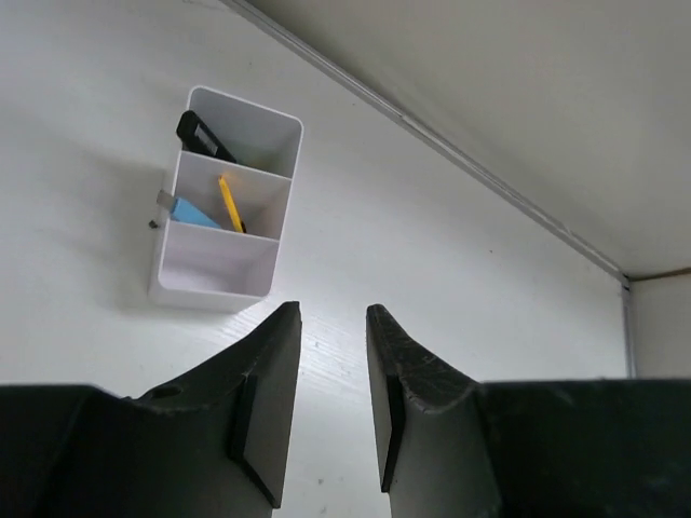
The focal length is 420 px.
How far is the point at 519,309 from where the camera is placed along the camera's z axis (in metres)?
0.664

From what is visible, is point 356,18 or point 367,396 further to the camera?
point 356,18

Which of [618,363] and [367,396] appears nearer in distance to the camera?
[367,396]

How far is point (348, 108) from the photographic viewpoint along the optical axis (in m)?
0.596

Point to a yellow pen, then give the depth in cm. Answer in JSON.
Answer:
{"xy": [230, 205], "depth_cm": 36.6}

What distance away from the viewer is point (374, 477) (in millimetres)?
452

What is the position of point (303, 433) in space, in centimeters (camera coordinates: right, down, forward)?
(-4.5, 17.0, 42.6)

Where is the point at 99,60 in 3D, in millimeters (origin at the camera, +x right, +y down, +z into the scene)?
(-255, -209, 428)

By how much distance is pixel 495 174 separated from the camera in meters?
0.736

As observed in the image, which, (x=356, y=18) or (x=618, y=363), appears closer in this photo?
(x=356, y=18)

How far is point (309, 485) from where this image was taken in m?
0.413

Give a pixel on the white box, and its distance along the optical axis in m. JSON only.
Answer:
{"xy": [214, 263], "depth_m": 0.402}

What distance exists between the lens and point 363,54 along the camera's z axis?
60.3cm

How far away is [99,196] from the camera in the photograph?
39.1 cm

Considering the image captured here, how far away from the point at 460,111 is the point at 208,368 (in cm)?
63.8

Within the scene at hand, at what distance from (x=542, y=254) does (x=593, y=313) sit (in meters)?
0.159

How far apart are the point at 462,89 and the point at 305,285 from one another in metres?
0.370

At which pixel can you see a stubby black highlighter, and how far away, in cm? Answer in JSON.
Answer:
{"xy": [201, 136], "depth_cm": 32.4}

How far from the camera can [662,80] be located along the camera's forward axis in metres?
0.505

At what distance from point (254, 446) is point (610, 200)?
2.611ft
